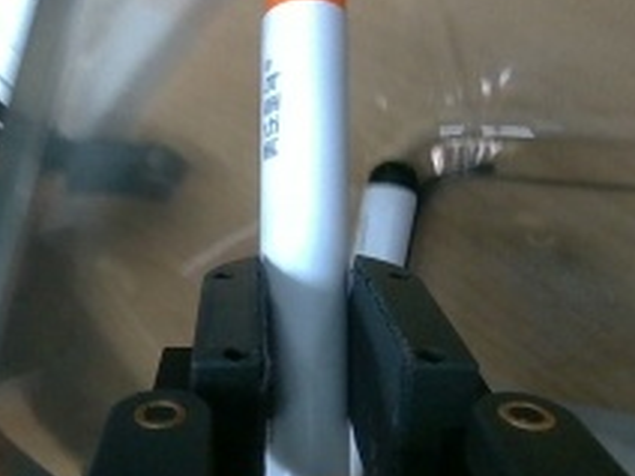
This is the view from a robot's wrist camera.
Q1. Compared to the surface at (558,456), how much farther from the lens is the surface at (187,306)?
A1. 6.1 inches.

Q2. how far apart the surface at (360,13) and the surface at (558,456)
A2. 7.3 inches.

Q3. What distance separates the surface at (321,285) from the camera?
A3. 4.0 inches.

